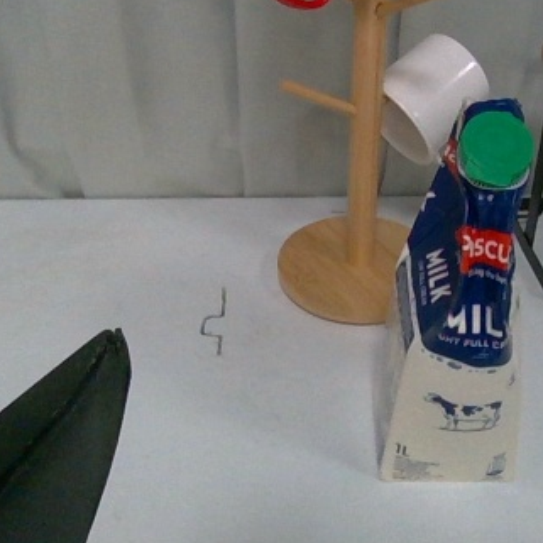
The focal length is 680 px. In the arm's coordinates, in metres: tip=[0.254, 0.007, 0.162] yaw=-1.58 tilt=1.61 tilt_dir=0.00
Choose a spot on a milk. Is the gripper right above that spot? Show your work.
Milk: pixel (462, 305)
Spot straight below the gripper: below the picture
Error right in the picture ≈ 0.051 m
Error up in the picture ≈ 0.153 m
Picture right, in the arm's axes = (cos(yaw), sin(yaw)) = (cos(-1.58), sin(-1.58)) = (-0.009, -1.000)
Picture up, in the arm's axes = (-sin(yaw), cos(yaw)) = (1.000, -0.009)
Move = error right × picture right + error up × picture up = 0.051 × (-0.009, -1.000) + 0.153 × (1.000, -0.009) = (0.153, -0.052) m
Goal = tip + move = (0.254, 0.007) + (0.153, -0.052) = (0.407, -0.045) m
Distance to move = √(0.153² + (-0.052)²) = 0.162 m
Lined up (within 0.02 m)? 0.162 ≥ 0.02, so no
